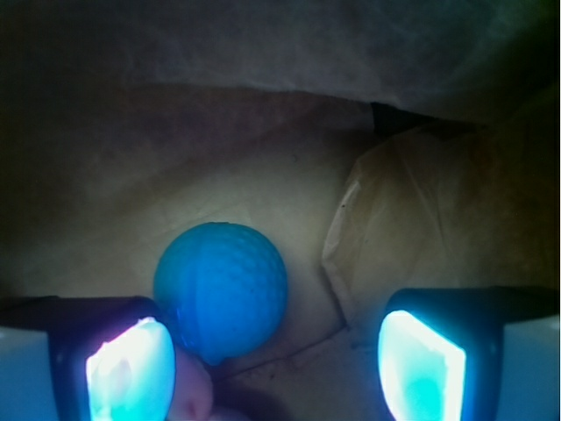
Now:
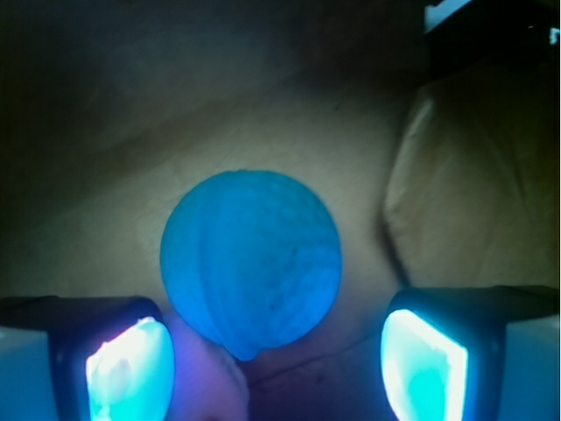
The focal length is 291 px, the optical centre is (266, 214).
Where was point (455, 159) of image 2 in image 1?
[387, 207]
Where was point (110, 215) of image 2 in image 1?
[109, 248]
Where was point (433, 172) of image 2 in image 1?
[368, 218]
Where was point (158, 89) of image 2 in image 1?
[147, 150]
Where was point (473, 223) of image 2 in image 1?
[399, 258]
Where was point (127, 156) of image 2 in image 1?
[122, 201]
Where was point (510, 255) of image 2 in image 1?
[428, 284]
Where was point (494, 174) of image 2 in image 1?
[420, 220]
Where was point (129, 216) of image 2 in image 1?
[124, 249]
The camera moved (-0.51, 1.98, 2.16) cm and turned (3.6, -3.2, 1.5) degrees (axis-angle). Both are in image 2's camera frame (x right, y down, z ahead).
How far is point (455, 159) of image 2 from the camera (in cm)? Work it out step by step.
In image 1: (387, 207)
Lens distortion: too large to triangulate
Depth by eye ≈ 8.6 cm
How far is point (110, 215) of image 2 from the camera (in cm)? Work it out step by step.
In image 1: (109, 248)
Lens distortion: small
Without the rotation = (109, 248) rotated by (-3.6, 3.2, -1.5) degrees = (129, 269)
Disparity in y = 269 − 215 = 54 px
Pixels from centre = 269 − 214 = 55 px
Depth = (focal length × move down − pixels from centre × move ahead) / disparity = (291 × 1.98 − 55 × 2.16) / 54 = (576.18 − 118.8) / 54 = 457.38 / 54 = 8.5 cm
